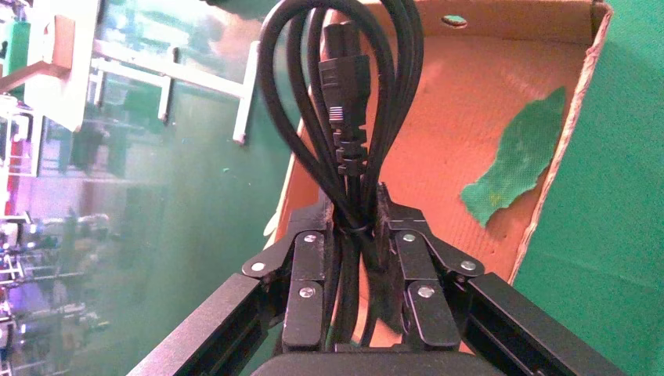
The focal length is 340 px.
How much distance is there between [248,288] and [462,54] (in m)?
0.25

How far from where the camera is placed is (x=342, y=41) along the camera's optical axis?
0.12 m

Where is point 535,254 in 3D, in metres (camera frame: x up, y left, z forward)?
(-0.042, -0.138, 0.230)

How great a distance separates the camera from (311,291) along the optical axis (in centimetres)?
9.3

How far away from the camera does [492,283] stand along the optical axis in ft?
0.32

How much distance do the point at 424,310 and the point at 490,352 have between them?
0.090 ft

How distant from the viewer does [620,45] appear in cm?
20.5

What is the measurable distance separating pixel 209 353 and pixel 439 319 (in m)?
0.06

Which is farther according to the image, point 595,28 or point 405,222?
point 595,28

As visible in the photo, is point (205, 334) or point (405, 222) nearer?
point (205, 334)

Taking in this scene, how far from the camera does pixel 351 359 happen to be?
0.229ft

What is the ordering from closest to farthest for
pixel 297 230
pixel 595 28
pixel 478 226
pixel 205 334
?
pixel 205 334 < pixel 297 230 < pixel 595 28 < pixel 478 226

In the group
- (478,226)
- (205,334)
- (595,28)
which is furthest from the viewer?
(478,226)

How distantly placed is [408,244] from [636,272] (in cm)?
17.6

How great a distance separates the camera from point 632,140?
200 mm

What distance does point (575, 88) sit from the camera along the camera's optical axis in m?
0.21

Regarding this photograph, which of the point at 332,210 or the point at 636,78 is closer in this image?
the point at 332,210

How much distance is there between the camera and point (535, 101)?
230 millimetres

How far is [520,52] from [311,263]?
0.740 ft

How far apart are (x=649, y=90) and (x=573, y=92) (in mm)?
36

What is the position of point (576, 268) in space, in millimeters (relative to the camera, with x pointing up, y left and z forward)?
(-49, -156, 215)

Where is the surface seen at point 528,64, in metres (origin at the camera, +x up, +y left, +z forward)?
(0.088, -0.135, 0.233)

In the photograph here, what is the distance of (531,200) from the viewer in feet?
0.76
